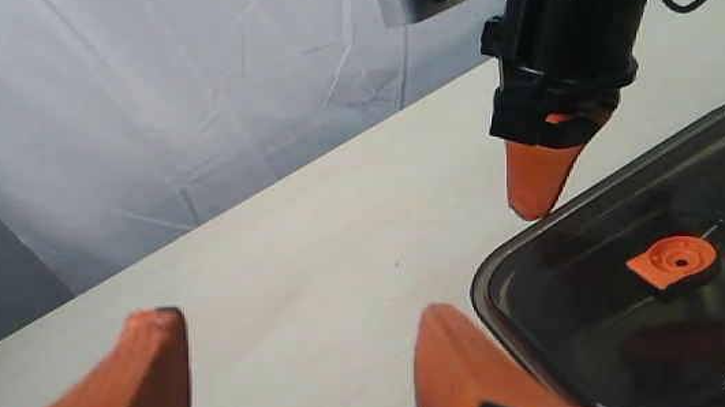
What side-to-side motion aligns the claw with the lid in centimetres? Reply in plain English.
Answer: 16.2 cm right to line up with the lid.
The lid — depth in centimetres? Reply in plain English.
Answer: About 38.1 cm from the camera.
